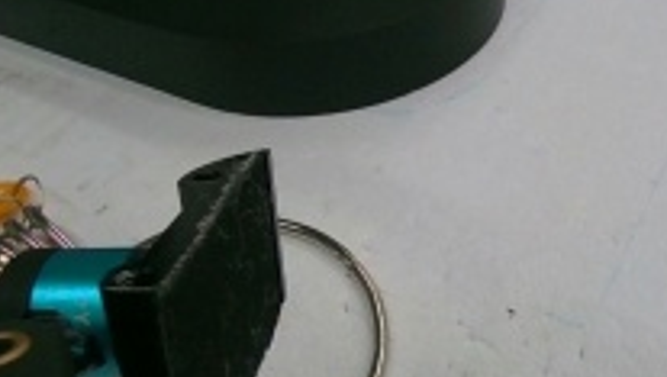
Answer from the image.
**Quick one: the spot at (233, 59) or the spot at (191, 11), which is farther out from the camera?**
the spot at (191, 11)

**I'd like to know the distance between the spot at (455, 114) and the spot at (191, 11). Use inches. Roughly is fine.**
approximately 5 inches

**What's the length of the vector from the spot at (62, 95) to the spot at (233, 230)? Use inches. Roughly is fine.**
approximately 8 inches

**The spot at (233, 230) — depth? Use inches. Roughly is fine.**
approximately 4 inches

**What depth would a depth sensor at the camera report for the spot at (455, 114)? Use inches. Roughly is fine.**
approximately 9 inches

